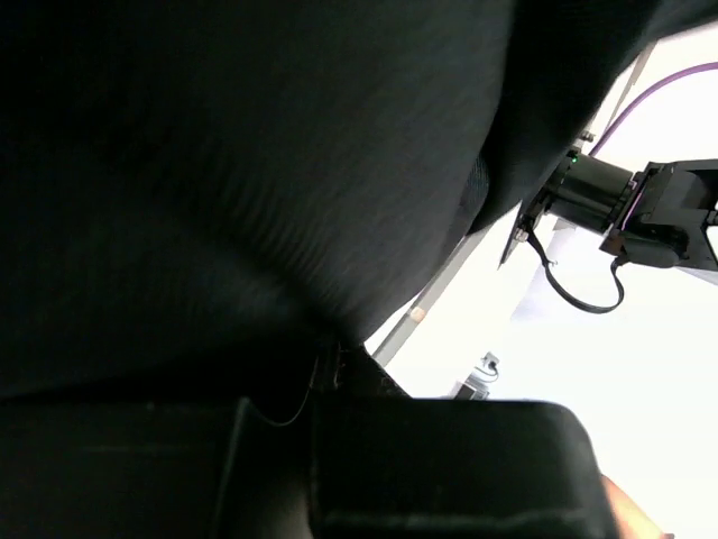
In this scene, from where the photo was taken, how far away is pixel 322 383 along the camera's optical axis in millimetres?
87

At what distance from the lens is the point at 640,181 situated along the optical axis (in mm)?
390

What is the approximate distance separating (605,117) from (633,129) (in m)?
0.127

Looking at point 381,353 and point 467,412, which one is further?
point 381,353

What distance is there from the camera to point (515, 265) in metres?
0.547

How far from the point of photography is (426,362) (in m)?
0.354

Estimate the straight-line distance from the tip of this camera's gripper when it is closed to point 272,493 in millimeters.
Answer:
97

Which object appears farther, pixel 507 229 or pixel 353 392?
pixel 507 229

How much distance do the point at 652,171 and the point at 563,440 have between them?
446 millimetres

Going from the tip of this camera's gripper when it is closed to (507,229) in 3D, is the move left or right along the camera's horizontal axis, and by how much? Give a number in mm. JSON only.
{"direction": "right", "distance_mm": 135}

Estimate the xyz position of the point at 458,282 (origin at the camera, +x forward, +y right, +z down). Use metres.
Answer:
(0.303, 0.074, 0.006)

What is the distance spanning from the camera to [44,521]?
1.14 inches

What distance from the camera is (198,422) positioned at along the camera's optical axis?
0.033 metres

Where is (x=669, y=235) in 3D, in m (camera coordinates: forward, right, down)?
(0.351, 0.257, -0.031)

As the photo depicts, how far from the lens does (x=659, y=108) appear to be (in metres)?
0.598

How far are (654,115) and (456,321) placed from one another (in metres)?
0.481

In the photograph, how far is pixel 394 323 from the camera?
244mm

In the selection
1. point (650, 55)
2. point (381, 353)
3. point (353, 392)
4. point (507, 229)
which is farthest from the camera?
point (650, 55)

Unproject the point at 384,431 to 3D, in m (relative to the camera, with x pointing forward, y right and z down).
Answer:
(0.033, 0.002, 0.012)

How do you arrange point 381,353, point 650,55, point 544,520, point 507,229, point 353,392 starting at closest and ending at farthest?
1. point 544,520
2. point 353,392
3. point 381,353
4. point 507,229
5. point 650,55

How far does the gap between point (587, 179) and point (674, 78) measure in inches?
12.32

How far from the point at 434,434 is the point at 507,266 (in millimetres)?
485

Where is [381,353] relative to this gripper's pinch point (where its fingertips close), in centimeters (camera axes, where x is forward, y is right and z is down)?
(9.9, 2.3, 2.8)

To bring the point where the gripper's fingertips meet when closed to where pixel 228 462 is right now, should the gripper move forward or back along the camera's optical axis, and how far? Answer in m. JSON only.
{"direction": "back", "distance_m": 0.111}

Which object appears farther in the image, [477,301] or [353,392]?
[477,301]

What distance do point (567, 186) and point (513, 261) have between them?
0.129m

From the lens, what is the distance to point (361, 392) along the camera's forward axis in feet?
0.267
